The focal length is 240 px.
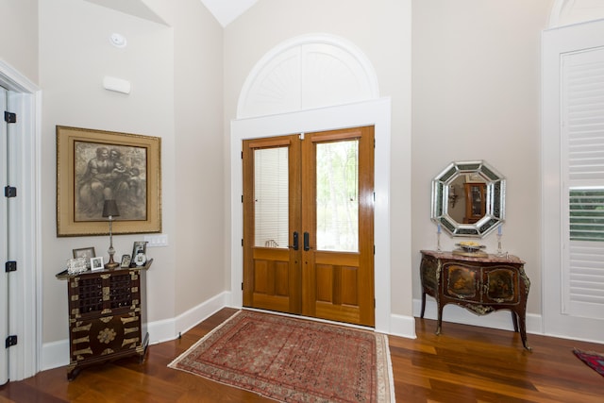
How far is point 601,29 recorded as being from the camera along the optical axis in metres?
2.65

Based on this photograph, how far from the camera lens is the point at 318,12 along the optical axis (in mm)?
3219

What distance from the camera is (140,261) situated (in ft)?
8.14

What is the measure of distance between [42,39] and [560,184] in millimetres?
5659

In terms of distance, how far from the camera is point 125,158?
2666 mm

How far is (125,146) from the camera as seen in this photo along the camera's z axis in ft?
8.76

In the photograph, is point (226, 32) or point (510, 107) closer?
point (510, 107)

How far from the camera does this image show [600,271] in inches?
105

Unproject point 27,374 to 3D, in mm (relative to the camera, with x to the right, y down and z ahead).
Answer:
(-2459, 1549, 2170)

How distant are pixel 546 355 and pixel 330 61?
4.06 metres

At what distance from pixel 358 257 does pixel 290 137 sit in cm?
184

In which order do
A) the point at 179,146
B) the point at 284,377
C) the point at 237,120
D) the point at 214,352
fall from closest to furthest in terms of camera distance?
the point at 284,377, the point at 214,352, the point at 179,146, the point at 237,120

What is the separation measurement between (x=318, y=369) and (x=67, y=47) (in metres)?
3.99

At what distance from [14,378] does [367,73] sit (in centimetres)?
468

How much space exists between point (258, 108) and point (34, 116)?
2.33m

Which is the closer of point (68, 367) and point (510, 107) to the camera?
point (68, 367)

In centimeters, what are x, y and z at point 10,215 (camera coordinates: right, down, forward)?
(-259, 13, 215)

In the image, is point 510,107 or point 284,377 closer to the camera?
point 284,377

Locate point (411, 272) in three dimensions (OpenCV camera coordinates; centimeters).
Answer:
(138, 89, 304)

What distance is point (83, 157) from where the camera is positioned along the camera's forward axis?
2471 mm

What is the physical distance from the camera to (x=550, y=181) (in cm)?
282

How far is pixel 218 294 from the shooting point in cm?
360

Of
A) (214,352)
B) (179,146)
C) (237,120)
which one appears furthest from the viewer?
(237,120)
